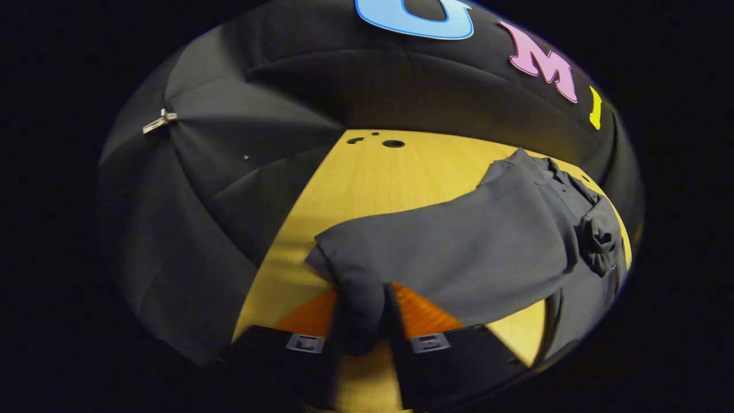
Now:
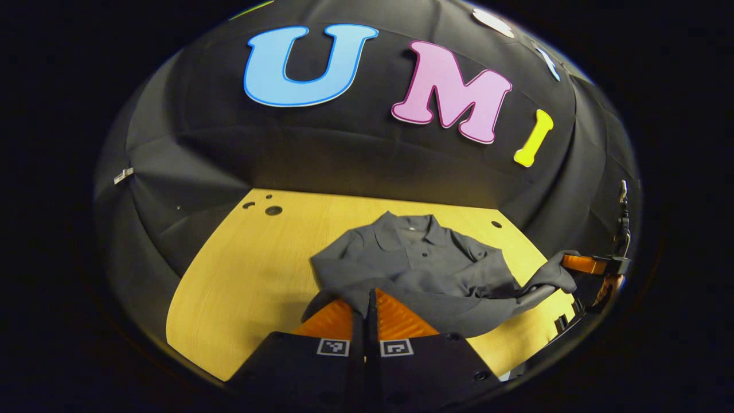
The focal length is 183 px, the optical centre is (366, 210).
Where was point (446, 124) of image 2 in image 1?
[547, 80]
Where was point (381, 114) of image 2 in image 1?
[502, 61]
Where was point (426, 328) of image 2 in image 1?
on the gripper
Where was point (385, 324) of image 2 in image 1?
on the gripper
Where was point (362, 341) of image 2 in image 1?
on the gripper
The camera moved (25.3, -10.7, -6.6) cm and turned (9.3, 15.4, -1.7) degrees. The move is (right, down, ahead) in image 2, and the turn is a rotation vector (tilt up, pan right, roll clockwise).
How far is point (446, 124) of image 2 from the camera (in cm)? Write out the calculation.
In image 1: (547, 80)
Lens distortion: too large to triangulate
Depth by eye ≈ 43.0 cm
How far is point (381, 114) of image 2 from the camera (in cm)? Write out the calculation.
In image 1: (502, 61)
Lens distortion: too large to triangulate
Depth by eye ≈ 41.7 cm
